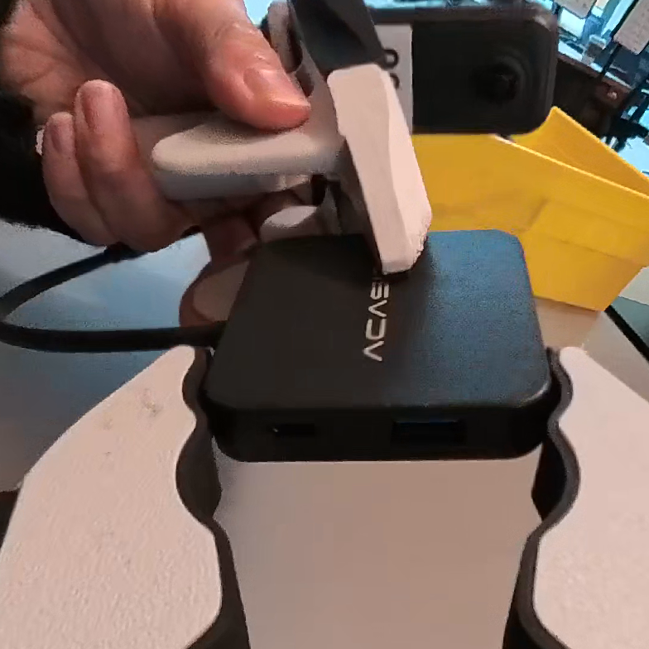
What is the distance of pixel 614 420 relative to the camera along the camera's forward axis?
0.10 metres

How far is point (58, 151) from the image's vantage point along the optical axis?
20.3cm

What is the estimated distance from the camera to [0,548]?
0.08 meters

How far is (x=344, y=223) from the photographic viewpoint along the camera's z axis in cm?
19.9

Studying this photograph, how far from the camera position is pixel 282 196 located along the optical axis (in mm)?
225

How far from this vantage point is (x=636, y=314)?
0.58 metres

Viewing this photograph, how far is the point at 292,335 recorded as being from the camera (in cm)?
12.5

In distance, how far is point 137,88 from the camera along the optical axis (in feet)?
0.73
